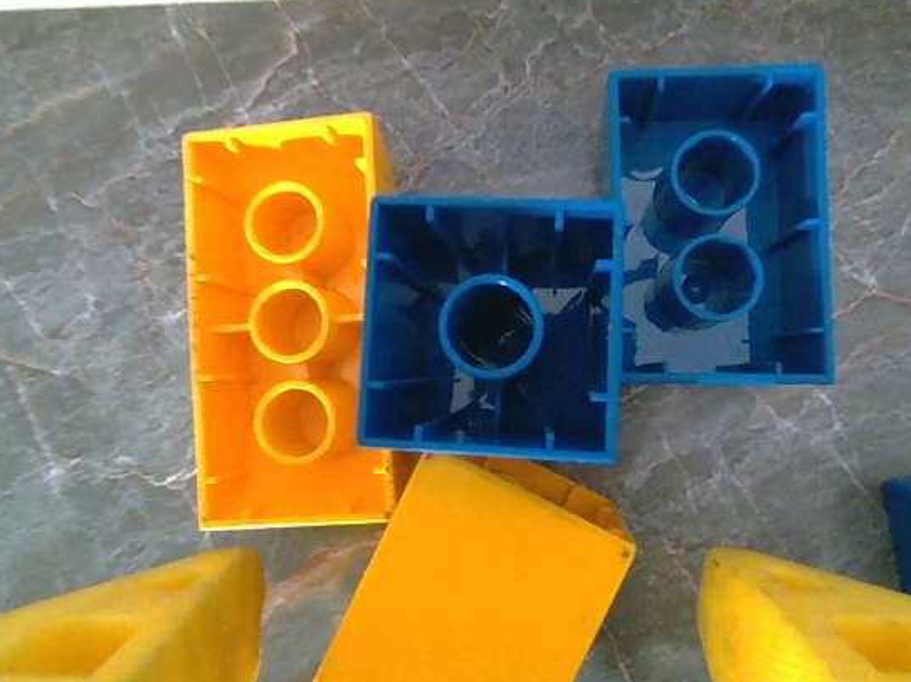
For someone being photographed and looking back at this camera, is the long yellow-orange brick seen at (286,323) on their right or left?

right

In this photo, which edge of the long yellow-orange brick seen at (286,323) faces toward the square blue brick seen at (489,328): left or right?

right

